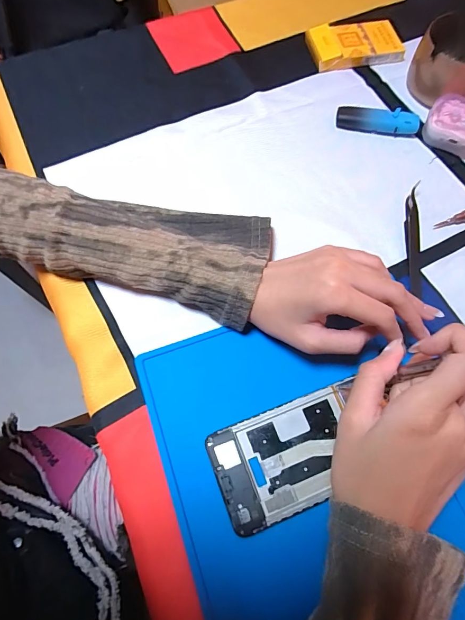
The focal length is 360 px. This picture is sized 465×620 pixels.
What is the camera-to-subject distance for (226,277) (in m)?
0.27

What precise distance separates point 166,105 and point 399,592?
1.492ft

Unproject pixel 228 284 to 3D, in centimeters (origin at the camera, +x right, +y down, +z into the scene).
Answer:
(-0.2, -1.8, 27.3)

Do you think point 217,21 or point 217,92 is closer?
point 217,92

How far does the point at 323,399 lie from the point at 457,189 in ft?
0.84

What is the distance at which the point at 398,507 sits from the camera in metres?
0.18

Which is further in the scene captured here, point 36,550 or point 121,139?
point 121,139

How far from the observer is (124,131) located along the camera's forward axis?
1.271 feet

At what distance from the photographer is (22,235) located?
11.40 inches

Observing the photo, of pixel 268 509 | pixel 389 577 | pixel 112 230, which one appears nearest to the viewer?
pixel 389 577

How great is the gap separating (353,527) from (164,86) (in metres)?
0.45

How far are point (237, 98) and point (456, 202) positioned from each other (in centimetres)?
25.2

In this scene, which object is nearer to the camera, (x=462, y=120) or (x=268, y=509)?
(x=268, y=509)

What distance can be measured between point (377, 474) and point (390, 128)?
347 mm

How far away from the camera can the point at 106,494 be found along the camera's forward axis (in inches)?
14.47

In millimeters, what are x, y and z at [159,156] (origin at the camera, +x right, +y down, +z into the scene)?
(-73, -155, 386)

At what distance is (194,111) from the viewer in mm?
399

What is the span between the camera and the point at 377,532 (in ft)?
0.59

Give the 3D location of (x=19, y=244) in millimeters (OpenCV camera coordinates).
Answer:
(-163, -49, 293)

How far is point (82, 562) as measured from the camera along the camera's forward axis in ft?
1.10

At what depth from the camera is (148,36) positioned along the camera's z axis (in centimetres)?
45.3

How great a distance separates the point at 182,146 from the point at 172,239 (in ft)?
0.49

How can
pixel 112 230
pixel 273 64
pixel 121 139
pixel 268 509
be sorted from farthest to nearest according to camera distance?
pixel 273 64, pixel 121 139, pixel 112 230, pixel 268 509
